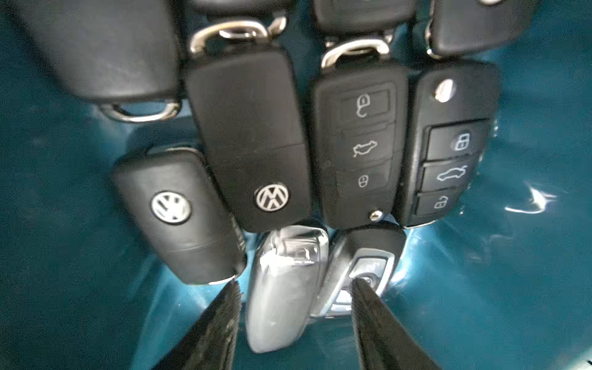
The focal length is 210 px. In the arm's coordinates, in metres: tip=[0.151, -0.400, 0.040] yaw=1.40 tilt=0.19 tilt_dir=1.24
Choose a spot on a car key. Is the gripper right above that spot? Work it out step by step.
Car key: at (285, 289)
Spot straight below the gripper: (295, 294)
Error right in the image: about -0.004 m
Error up in the image: about 0.005 m
Image right, in the arm's axes = (cos(yaw), sin(yaw)) = (cos(1.40), sin(1.40)) = (0.170, 0.985)
Image up, in the arm's axes = (-sin(yaw), cos(yaw)) = (-0.985, 0.170)
Move = error right * image right + error up * image up = -0.004 * (0.170, 0.985) + 0.005 * (-0.985, 0.170) = (-0.006, -0.003) m
New position = tip + move = (0.151, -0.400) + (-0.006, -0.003) = (0.145, -0.403) m
Length of the move = sqrt((-0.006)^2 + (-0.003)^2) = 0.007 m
Lined up (within 0.02 m)? 0.007 < 0.02, so yes
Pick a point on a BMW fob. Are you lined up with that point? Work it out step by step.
BMW fob: at (361, 265)
Spot straight below the gripper: (295, 294)
Error right in the image: about 0.032 m
Error up in the image: about 0.009 m
Image right, in the arm's axes = (cos(yaw), sin(yaw)) = (cos(1.40), sin(1.40)) = (0.170, 0.985)
Image up, in the arm's axes = (-sin(yaw), cos(yaw)) = (-0.985, 0.170)
Move = error right * image right + error up * image up = 0.032 * (0.170, 0.985) + 0.009 * (-0.985, 0.170) = (-0.003, 0.033) m
New position = tip + move = (0.151, -0.400) + (-0.003, 0.033) = (0.148, -0.367) m
Length of the move = sqrt((-0.003)^2 + 0.033^2) = 0.033 m
Lined up (within 0.02 m)? 0.033 >= 0.02, so no
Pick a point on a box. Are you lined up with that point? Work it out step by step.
Box: at (528, 159)
Spot straight below the gripper: (295, 294)
Error right in the image: about 0.081 m
Error up in the image: about 0.060 m
Image right, in the arm's axes = (cos(yaw), sin(yaw)) = (cos(1.40), sin(1.40)) = (0.170, 0.985)
Image up, in the arm's axes = (-sin(yaw), cos(yaw)) = (-0.985, 0.170)
Move = error right * image right + error up * image up = 0.081 * (0.170, 0.985) + 0.060 * (-0.985, 0.170) = (-0.045, 0.090) m
New position = tip + move = (0.151, -0.400) + (-0.045, 0.090) = (0.106, -0.310) m
Length of the move = sqrt((-0.045)^2 + 0.090^2) = 0.101 m
Lined up (within 0.02 m)? 0.101 >= 0.02, so no
